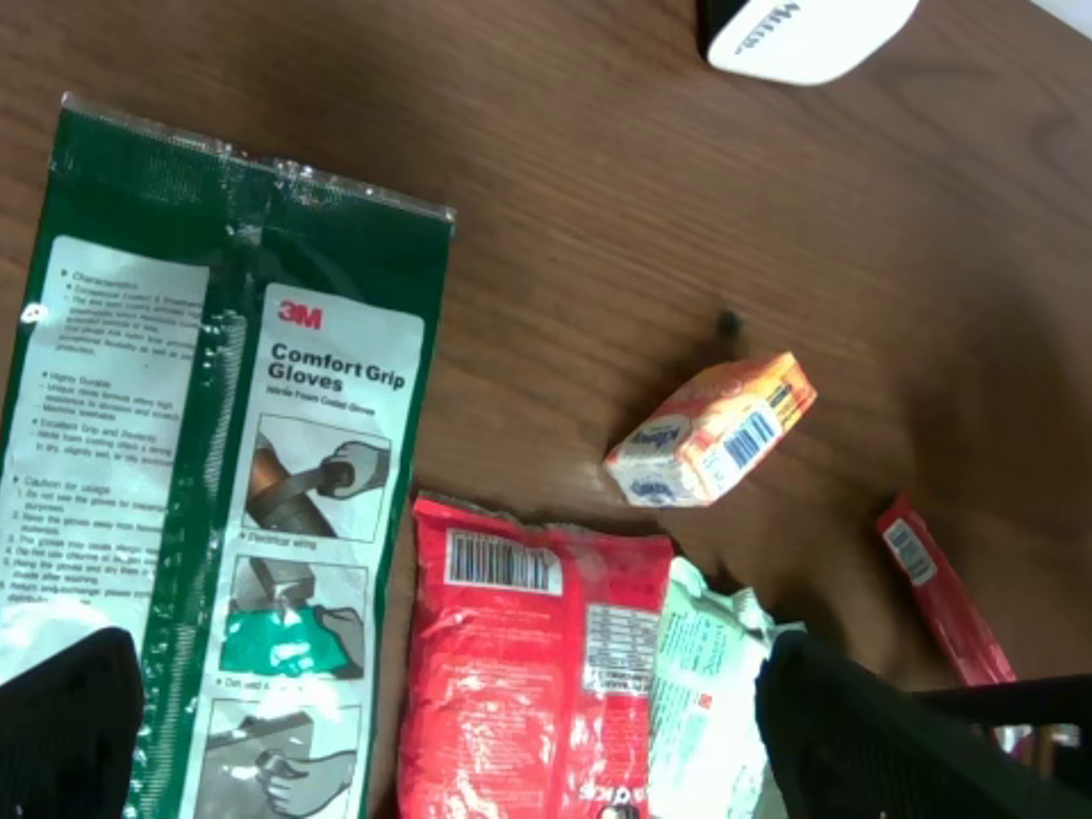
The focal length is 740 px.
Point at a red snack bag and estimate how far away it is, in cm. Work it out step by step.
Location: (533, 651)
Opposite edges: (410, 658), (651, 672)
Apparent size = √((651 - 410)² + (672 - 658)²) = 241 px
Physical size ≈ 8.9 cm
Depth = focal length × physical size / apparent size = 740 × 8.9 / 241 = 27.3 cm
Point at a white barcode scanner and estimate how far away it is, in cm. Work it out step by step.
Location: (795, 42)
Opposite edges: (708, 43), (883, 43)
Apparent size = 883 - 708 = 175 px
Physical size ≈ 8.0 cm
Depth = focal length × physical size / apparent size = 740 × 8.0 / 175 = 33.8 cm
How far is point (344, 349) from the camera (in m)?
0.26
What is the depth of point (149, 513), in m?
0.24
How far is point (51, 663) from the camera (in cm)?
8.1
